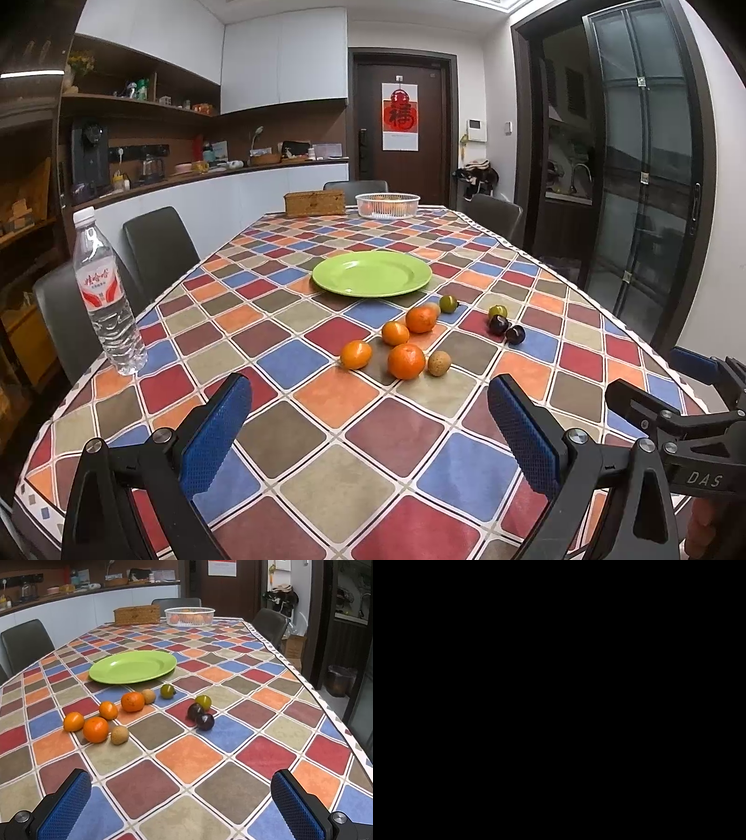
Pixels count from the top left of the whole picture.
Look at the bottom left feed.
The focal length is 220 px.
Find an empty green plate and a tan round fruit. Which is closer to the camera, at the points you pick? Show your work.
Empty green plate: pixel (133, 666), depth ≈ 55.7 cm
Tan round fruit: pixel (120, 734), depth ≈ 29.7 cm
Depths: 29.7 < 55.7
Closer: tan round fruit
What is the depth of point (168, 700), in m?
0.41
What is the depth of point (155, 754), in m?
0.29
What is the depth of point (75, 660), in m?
0.66
